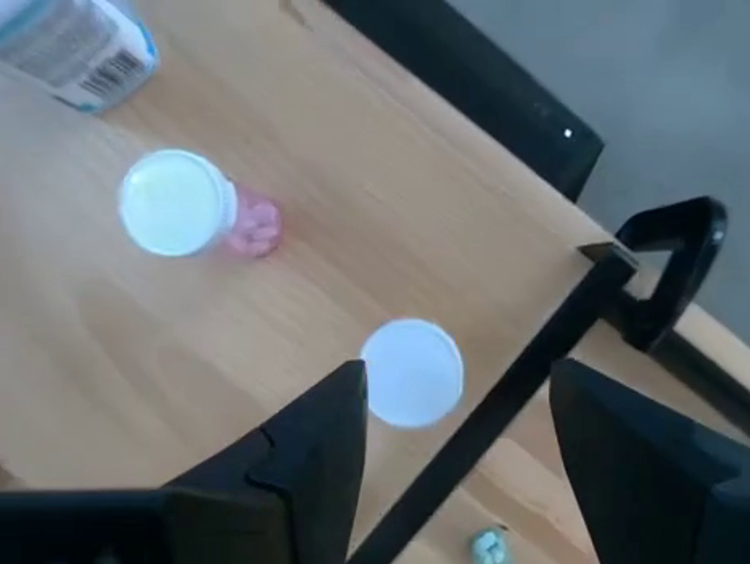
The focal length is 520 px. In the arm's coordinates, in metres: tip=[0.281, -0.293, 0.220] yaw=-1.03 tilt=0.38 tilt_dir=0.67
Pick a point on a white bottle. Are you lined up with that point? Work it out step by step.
White bottle: pixel (73, 45)
Where the gripper would land: (465, 368)
Error right in the picture ≈ -0.115 m
Error up in the picture ≈ 0.091 m
Picture right, in the arm's axes = (cos(yaw), sin(yaw)) = (cos(-1.03), sin(-1.03)) = (0.515, -0.857)
Picture up, in the arm's axes = (-sin(yaw), cos(yaw)) = (0.857, 0.515)
Move = error right × picture right + error up × picture up = -0.115 × (0.515, -0.857) + 0.091 × (0.857, 0.515) = (0.019, 0.145) m
Target = tip + move = (0.281, -0.293) + (0.019, 0.145) = (0.300, -0.148) m
Length of the move = √(0.019² + 0.145²) = 0.146 m
Lined up (within 0.02 m)? 0.146 ≥ 0.02, so no
